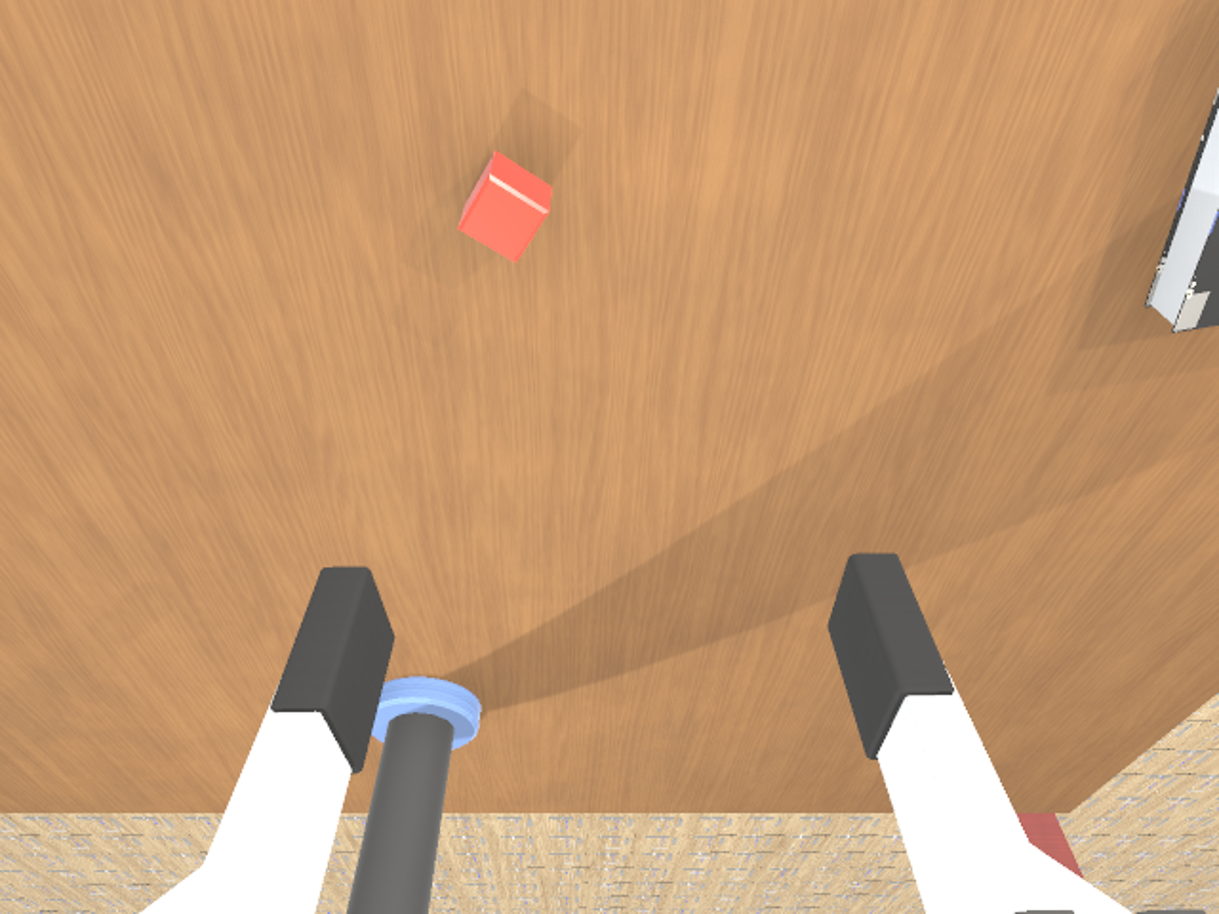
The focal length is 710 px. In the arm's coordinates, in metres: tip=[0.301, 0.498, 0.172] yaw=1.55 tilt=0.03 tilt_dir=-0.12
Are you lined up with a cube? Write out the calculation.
Cube: at (505, 208)
Spot straight below the gripper: (601, 152)
Error right in the picture ~ -0.037 m
Error up in the picture ~ -0.012 m
Picture right, in the arm's axes = (cos(yaw), sin(yaw)) = (cos(1.55), sin(1.55)) = (0.021, 1.000)
Picture up, in the arm's axes = (-sin(yaw), cos(yaw)) = (-1.000, 0.021)
Move = error right * picture right + error up * picture up = -0.037 * (0.021, 1.000) + (-0.012) * (-1.000, 0.021) = (0.011, -0.037) m
Goal = tip + move = (0.301, 0.498) + (0.011, -0.037) = (0.312, 0.461) m
Length of the move = sqrt(0.011**2 + (-0.037)**2) = 0.039 m
Lined up (within 0.02 m)? 0.039 >= 0.02, so no
